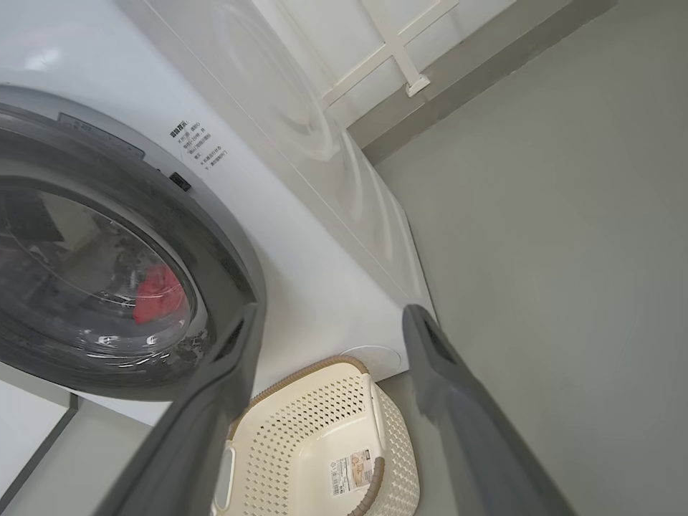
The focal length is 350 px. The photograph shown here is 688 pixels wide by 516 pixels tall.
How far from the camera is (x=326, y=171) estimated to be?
46.9cm

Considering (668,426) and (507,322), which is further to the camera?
(507,322)

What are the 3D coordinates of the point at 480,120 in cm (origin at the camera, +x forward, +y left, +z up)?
(90.5, -34.2, 34.6)

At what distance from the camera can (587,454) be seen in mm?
390

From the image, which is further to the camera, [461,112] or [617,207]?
[461,112]

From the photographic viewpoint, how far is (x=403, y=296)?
1.604 feet

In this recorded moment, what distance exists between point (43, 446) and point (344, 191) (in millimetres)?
1933

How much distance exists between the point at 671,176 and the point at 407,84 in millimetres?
784

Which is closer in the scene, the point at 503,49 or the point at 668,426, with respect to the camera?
the point at 668,426

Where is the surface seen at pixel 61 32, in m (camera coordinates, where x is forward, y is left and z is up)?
(0.244, 0.216, 0.174)

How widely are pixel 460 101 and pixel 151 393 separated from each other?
1017mm

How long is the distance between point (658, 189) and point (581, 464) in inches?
15.98

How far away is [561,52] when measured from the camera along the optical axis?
0.86 m

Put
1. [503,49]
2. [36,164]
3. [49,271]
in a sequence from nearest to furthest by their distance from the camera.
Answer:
[36,164]
[49,271]
[503,49]

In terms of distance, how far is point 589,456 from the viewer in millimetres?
387

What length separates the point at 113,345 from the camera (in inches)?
20.11

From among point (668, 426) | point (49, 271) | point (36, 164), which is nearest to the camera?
point (36, 164)

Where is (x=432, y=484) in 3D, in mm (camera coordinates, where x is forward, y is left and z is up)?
(468, -117, -302)

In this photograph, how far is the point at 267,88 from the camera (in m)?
0.43

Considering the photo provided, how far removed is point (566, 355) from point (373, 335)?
0.25 metres

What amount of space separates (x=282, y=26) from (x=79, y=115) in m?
0.88

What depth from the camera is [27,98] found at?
0.26 meters

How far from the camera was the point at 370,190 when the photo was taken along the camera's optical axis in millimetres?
639
